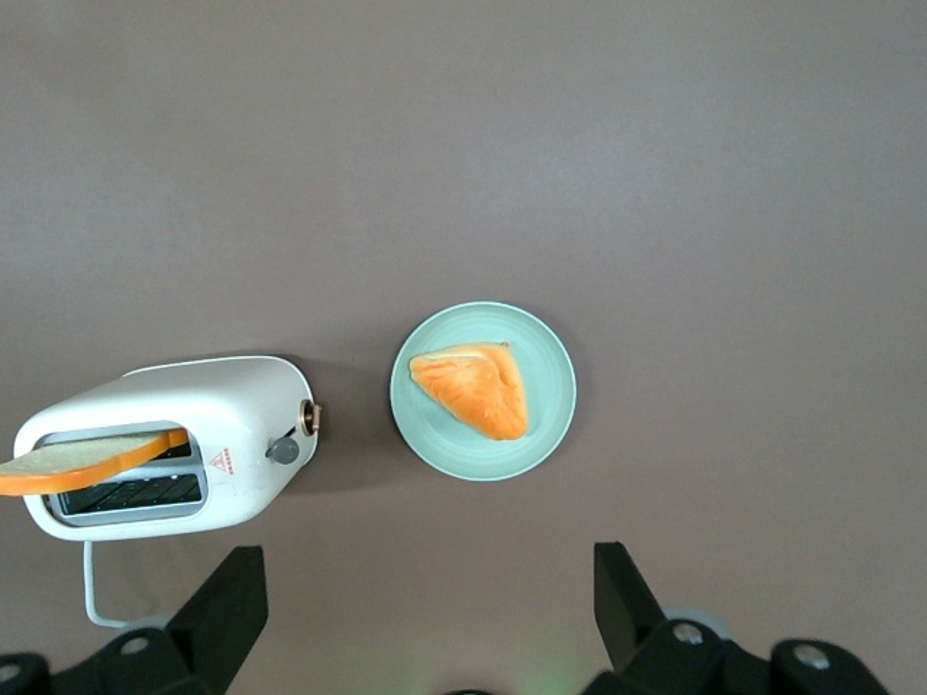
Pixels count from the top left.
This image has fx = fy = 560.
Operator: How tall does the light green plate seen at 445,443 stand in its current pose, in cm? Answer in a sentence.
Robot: It stands 1.8 centimetres high.
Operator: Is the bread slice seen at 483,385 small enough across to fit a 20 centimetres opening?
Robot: Yes
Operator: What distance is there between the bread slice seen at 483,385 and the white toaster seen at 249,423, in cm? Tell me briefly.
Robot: Around 22.7 centimetres, point to point.
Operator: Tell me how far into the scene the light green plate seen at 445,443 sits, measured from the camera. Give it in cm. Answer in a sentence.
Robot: That's 62.5 centimetres.
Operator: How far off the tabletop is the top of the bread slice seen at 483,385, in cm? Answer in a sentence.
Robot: It reaches 4.7 centimetres.
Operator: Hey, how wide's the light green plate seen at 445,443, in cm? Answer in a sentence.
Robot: I'd estimate 20.1 centimetres.
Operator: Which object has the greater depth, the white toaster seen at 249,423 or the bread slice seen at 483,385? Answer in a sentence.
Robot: The bread slice is the more distant one.
